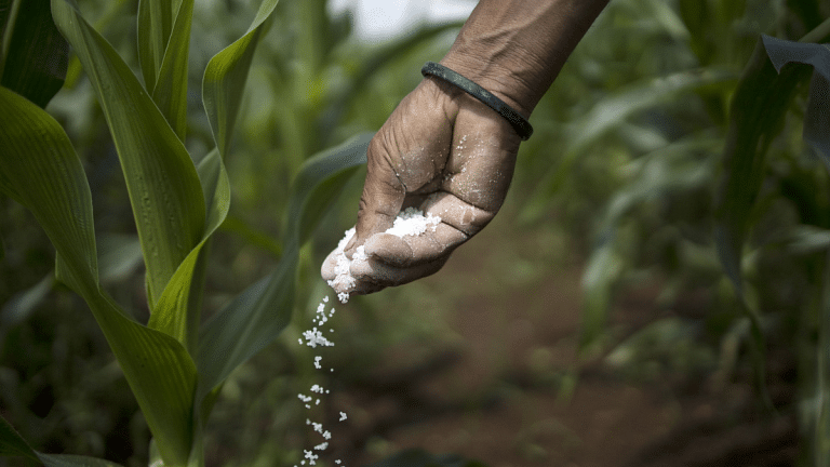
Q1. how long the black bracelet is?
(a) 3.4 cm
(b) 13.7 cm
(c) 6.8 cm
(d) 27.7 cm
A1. c

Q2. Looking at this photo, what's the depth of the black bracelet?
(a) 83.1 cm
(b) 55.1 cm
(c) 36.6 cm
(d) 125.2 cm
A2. c

